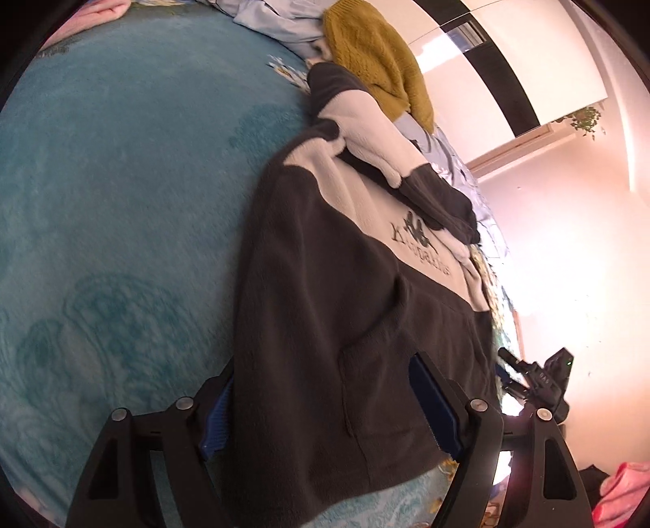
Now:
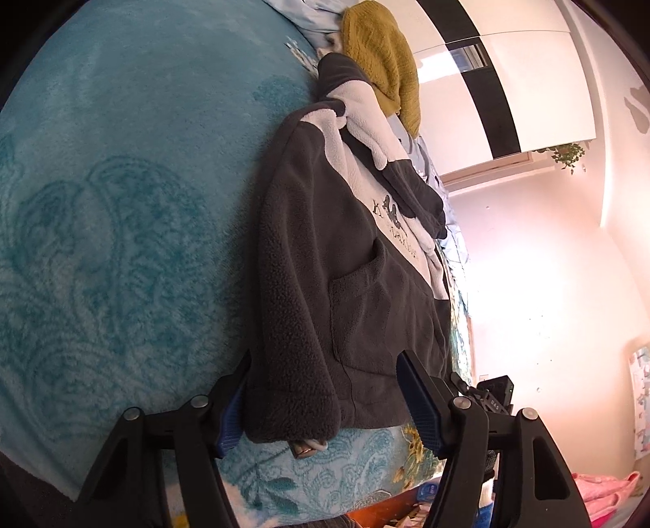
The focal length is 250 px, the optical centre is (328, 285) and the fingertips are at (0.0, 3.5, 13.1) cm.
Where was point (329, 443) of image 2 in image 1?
[350, 501]
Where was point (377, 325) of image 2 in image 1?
[404, 375]
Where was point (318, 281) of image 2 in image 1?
[324, 361]
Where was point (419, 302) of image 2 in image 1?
[455, 326]
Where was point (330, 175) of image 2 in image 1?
[331, 218]
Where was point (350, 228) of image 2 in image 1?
[364, 276]
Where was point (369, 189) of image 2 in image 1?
[385, 213]
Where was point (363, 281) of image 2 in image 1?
[381, 339]
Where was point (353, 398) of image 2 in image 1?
[369, 469]
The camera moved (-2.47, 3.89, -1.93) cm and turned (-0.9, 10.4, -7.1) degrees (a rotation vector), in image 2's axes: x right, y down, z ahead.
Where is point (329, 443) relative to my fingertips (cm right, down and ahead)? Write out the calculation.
In image 1: (350, 501)
Lens distortion: too large to triangulate
Depth ~ 14.5 cm
Right of the camera ~ 0.0 cm
Down from the camera ~ 10.7 cm
From the fingertips = (right, down, depth) - fingertips = (0.0, 10.7, 14.5) - (0.0, 3.5, 13.1) = (0.0, 7.2, 1.4) cm
Between the fingers? no
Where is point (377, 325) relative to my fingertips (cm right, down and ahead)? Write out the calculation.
In image 1: (404, 375)
Lens distortion: too large to triangulate
Depth ~ 19.4 cm
Right of the camera = (x - centre x) * depth / focal length = (377 - 328) * 19.4 / 250 = 3.8 cm
Down from the camera = (y - centre y) * depth / focal length = (325 - 285) * 19.4 / 250 = 3.1 cm
From the fingertips = (right, down, depth) - fingertips = (3.8, 3.1, 19.4) - (0.0, 3.5, 13.1) = (3.8, -0.4, 6.3) cm
Between the fingers? no
